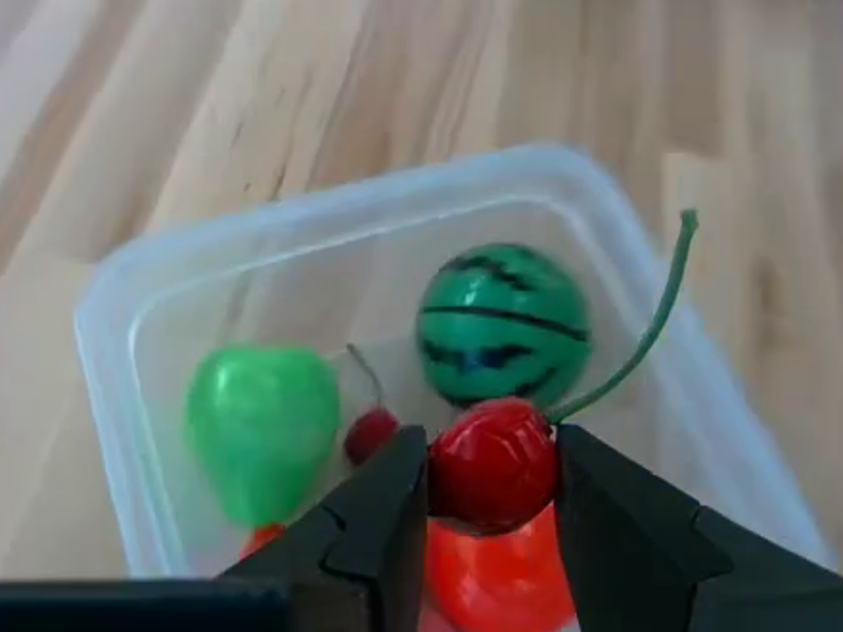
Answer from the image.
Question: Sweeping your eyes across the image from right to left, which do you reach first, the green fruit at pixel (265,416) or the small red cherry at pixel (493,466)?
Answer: the small red cherry

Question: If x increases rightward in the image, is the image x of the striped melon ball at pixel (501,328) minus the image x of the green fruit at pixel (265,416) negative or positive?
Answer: positive

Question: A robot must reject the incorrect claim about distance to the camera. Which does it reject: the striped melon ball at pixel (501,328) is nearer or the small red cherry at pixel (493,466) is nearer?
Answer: the striped melon ball is nearer

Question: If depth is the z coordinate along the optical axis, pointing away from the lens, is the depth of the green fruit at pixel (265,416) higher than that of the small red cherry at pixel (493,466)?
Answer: yes

